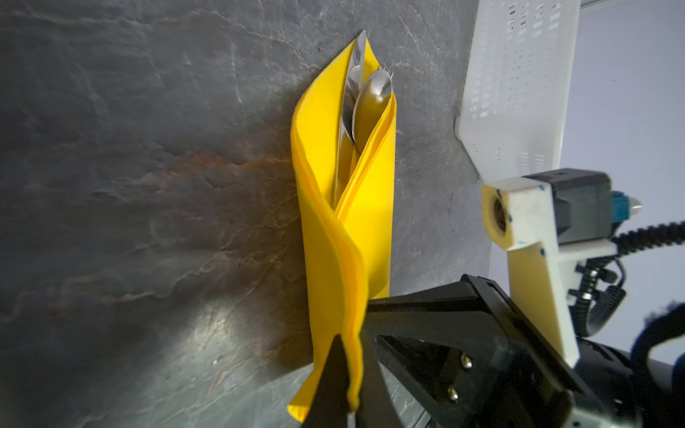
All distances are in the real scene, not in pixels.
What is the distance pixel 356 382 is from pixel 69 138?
0.104 m

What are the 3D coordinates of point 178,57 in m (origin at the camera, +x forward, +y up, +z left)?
(0.086, 0.051, 0.060)

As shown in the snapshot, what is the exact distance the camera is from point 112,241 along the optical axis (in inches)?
3.05

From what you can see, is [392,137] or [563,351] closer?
[563,351]

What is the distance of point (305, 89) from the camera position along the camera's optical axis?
0.423 ft

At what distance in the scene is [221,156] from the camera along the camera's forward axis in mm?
100

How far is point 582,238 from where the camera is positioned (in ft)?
0.375

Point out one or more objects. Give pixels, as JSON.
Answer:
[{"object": "paper napkin", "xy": [345, 241]}]

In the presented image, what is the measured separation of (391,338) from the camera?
0.154 meters

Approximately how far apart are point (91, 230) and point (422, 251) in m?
0.256

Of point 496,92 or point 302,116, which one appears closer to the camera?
point 302,116

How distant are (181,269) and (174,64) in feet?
0.232

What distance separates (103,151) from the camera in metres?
0.074

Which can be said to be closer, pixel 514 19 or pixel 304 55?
pixel 304 55

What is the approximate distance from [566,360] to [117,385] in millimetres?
188

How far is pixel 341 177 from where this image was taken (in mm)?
149

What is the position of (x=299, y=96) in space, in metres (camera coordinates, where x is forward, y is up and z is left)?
(0.127, 0.056, 0.025)

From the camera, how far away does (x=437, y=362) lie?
15.4cm
